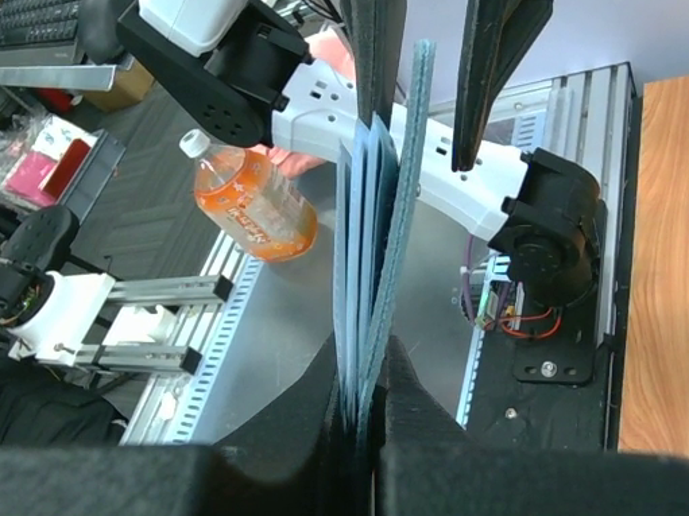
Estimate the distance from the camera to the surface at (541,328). ~0.516 meters
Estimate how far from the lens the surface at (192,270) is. ~2.429 meters
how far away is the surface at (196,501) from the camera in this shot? ~0.034 meters
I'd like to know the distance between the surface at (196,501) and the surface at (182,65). ~0.419 meters
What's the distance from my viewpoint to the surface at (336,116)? ~0.439 meters
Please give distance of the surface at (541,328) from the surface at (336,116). ~0.263 meters
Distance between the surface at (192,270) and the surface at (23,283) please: ~1.543 meters
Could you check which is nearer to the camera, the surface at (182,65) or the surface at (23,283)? The surface at (182,65)
